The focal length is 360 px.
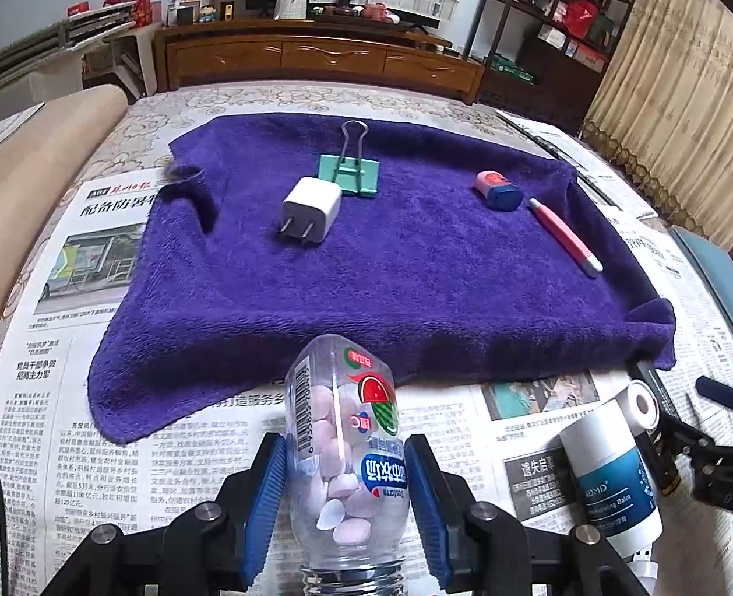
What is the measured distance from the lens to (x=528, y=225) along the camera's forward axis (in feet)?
0.894

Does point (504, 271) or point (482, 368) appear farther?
point (504, 271)

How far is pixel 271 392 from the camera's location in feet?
0.477

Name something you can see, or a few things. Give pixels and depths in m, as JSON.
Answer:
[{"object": "bottle", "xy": [348, 460], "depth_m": 0.085}, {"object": "towel", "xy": [409, 274], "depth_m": 0.203}]

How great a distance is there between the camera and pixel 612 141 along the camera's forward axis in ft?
6.769

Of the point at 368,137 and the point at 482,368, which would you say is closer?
the point at 482,368

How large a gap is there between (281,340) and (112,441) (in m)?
0.088

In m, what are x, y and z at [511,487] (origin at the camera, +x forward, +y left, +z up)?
(0.137, -0.068, -0.083)

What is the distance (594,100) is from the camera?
2.064 m

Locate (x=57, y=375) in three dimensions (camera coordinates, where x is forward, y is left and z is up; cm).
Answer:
(12.5, 15.3, -3.2)

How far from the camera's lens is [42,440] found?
0.104 m

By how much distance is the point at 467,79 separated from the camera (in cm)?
184.3

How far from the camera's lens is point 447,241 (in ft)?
0.754

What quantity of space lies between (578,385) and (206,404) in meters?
0.199

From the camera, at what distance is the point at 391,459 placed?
9.3cm

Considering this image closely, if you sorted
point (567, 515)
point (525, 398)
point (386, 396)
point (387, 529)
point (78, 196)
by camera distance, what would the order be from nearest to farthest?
point (387, 529) → point (386, 396) → point (567, 515) → point (525, 398) → point (78, 196)

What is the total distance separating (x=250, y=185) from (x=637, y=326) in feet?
0.884

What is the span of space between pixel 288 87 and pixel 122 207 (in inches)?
12.01
